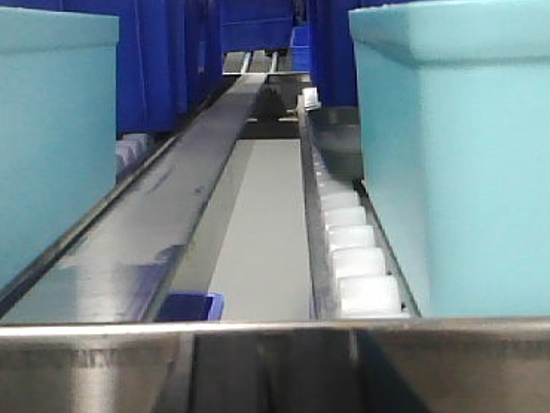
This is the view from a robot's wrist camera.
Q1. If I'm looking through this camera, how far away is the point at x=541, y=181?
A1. Depth: 0.239 metres.

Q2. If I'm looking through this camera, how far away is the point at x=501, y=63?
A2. Depth: 0.232 metres.

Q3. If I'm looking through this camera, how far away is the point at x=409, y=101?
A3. Depth: 0.269 metres.

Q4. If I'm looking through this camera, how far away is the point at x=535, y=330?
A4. Depth: 0.233 metres.

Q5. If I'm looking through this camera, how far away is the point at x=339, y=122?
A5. Depth: 0.606 metres.

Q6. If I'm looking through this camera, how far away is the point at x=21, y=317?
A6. Depth: 0.257 metres.

